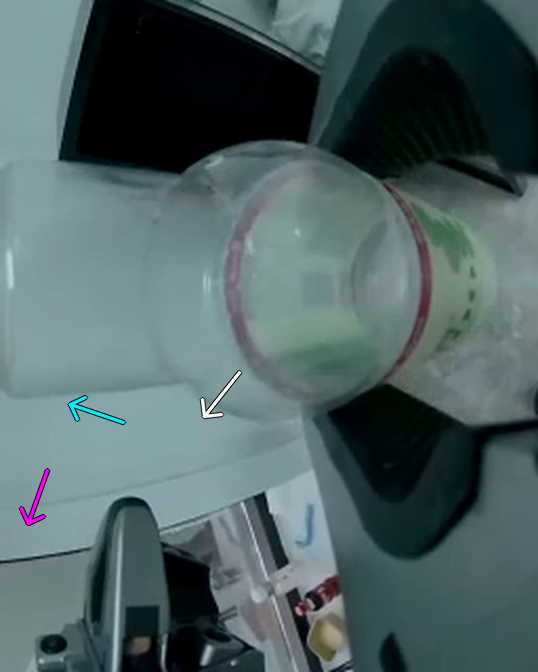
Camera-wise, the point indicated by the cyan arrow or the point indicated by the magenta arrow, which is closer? The point indicated by the magenta arrow
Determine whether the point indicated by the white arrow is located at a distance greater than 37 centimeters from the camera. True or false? True
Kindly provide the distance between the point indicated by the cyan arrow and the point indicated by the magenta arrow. 25.8 centimeters
